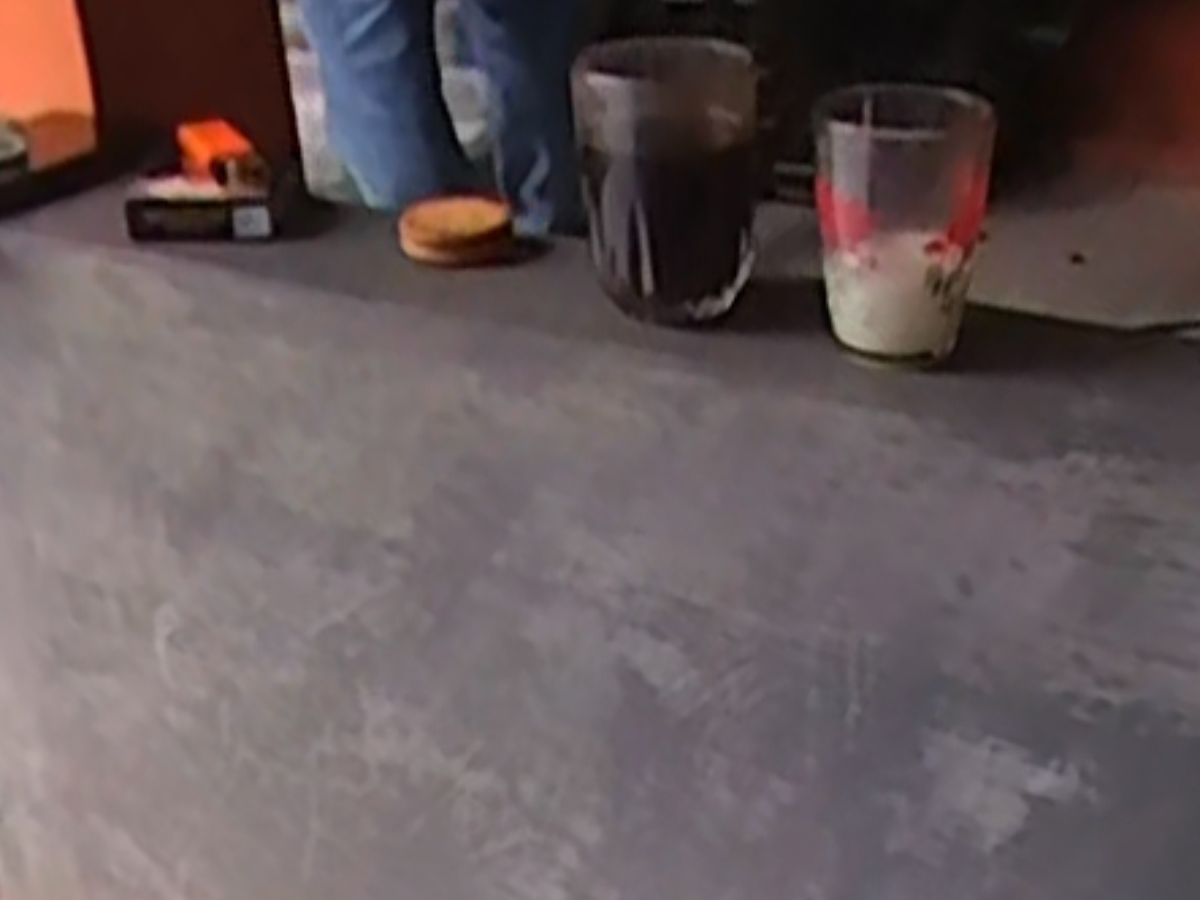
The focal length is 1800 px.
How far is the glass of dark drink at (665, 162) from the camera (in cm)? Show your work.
Endpoints: (667, 34), (667, 325)
True span ≈ 11.8 cm
Span in pixels = 325 - 34 = 291 px
Depth = focal length × true span / span in pixels = 1800 × 11.8 / 291 = 73.0 cm
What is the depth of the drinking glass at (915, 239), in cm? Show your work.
Endpoints: (906, 82), (895, 360)
True span ≈ 10.7 cm
Span in pixels = √((906 - 895)² + (360 - 82)²) = 278 px
Depth = focal length × true span / span in pixels = 1800 × 10.7 / 278 = 69.3 cm
